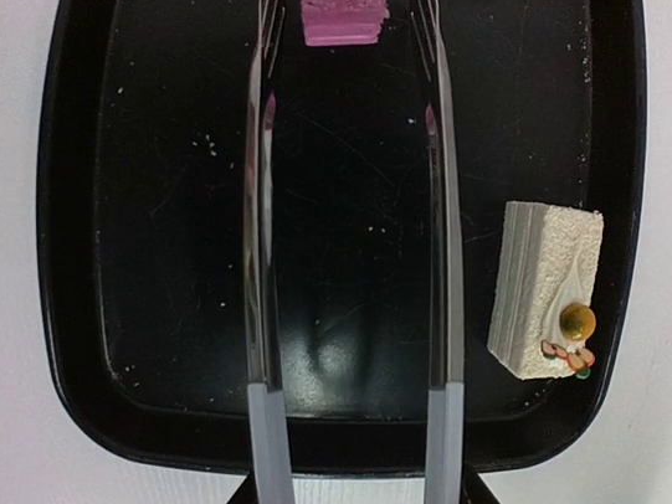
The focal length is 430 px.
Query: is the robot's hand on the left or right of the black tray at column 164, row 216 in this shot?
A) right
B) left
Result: A
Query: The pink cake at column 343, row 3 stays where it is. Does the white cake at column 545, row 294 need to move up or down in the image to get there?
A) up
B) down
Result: A
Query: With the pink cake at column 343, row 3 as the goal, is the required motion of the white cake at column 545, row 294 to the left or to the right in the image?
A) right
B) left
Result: B
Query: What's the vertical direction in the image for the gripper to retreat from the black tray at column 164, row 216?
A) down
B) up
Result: A
